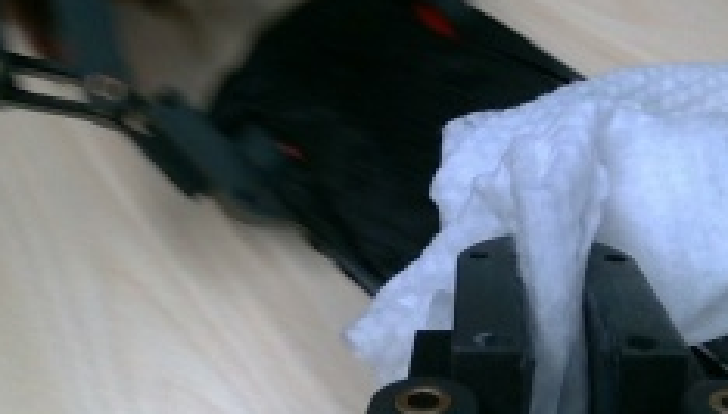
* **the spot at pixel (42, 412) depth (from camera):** 7 in
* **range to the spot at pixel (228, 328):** 7 in
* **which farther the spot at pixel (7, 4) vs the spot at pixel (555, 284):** the spot at pixel (7, 4)
